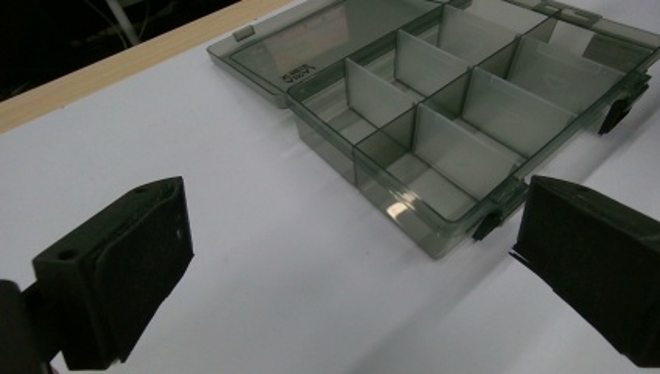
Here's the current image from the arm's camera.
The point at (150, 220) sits 2.9 inches from the camera.
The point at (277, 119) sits 10.1 inches from the camera.
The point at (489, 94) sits 8.2 inches from the camera.
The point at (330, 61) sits 11.6 inches from the camera.
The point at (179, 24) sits 67.1 inches from the camera.
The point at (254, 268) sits 7.3 inches from the camera.
